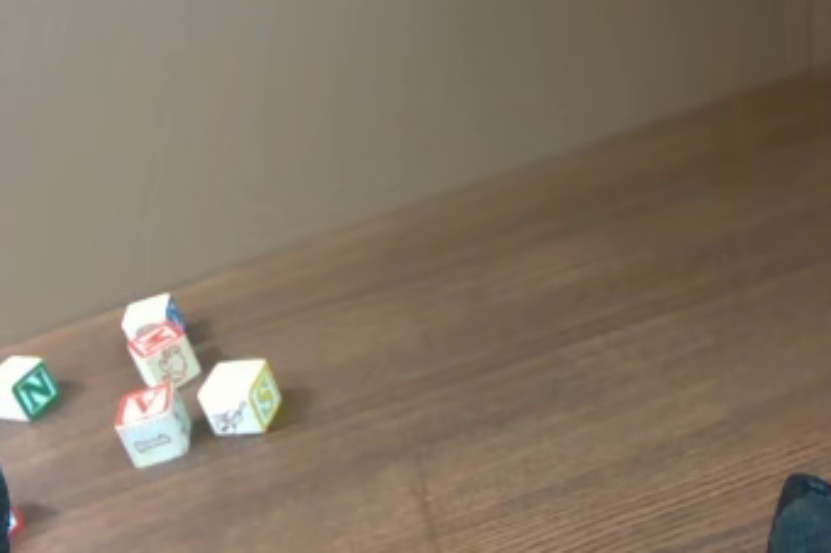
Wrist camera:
How far ahead of the fingertips, in the direction they point, is the pale cube at [237, 395]? [inches]
=> about 10.8 inches
Would you say the pale cube at [237, 395] is left or right of the gripper?
=> left
